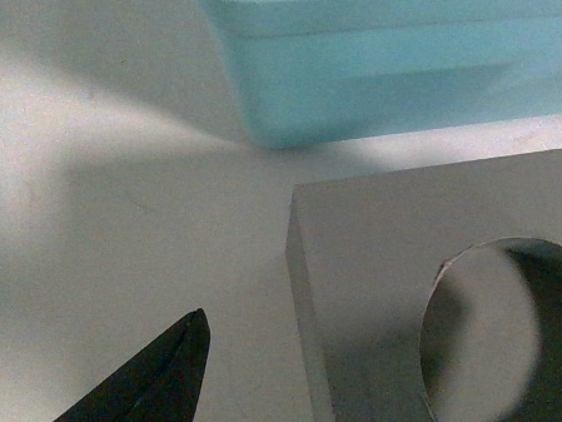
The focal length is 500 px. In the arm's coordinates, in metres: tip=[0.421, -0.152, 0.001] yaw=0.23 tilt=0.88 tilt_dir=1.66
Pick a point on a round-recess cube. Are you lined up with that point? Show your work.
Round-recess cube: at (357, 267)
Where the gripper would land if lowered vertically: (399, 317)
Gap right in the picture ≈ -0.009 m
Gap up in the picture ≈ 0.009 m
Picture right, in the arm's axes = (cos(yaw), sin(yaw)) = (cos(0.23), sin(0.23)) = (0.974, 0.228)
Picture up, in the arm's axes = (-sin(yaw), cos(yaw)) = (-0.228, 0.974)
Move = gap right × picture right + gap up × picture up = -0.009 × (0.974, 0.228) + 0.009 × (-0.228, 0.974) = (-0.011, 0.007) m
New position = tip + move = (0.421, -0.152) + (-0.011, 0.007) = (0.410, -0.145) m
Length of the move = √((-0.011)² + 0.007²) = 0.013 m
Lined up (within 0.02 m)? 0.013 < 0.02, so yes
